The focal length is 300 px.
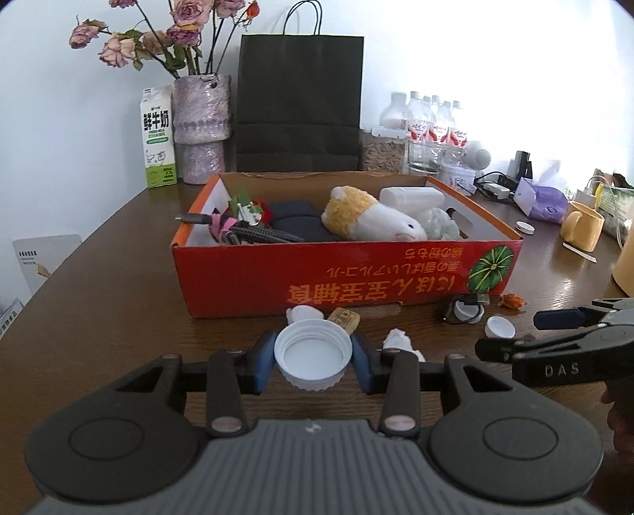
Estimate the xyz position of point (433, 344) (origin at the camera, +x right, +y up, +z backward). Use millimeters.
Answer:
(100, -66, -229)

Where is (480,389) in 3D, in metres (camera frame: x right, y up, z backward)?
(0.052, -0.039, -0.076)

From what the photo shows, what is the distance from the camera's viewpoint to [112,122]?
587 millimetres

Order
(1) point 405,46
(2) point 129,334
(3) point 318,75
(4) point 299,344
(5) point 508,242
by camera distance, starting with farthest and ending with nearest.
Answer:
(1) point 405,46
(3) point 318,75
(5) point 508,242
(2) point 129,334
(4) point 299,344

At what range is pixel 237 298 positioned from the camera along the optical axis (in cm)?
23.4

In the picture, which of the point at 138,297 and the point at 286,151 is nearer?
the point at 138,297

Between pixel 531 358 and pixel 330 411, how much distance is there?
0.133 meters

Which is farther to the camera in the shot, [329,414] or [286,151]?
[286,151]

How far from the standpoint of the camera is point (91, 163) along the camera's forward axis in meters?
0.631

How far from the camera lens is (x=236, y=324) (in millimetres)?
243

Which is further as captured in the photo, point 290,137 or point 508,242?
point 290,137

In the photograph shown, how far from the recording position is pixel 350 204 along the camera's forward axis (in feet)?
1.036

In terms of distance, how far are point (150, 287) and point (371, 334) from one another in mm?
228

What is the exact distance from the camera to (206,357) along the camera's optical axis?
210mm

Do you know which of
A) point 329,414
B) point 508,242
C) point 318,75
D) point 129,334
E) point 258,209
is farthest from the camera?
point 318,75

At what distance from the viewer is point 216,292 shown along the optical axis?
0.228m

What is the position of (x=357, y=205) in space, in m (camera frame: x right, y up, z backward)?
(0.047, 0.065, -0.315)

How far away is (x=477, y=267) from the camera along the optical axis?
0.838 ft

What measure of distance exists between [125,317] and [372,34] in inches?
29.57

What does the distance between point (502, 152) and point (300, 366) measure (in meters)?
0.906

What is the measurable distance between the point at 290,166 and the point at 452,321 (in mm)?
473

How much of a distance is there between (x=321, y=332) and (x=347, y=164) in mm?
524

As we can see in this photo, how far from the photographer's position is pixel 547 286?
1.015 ft
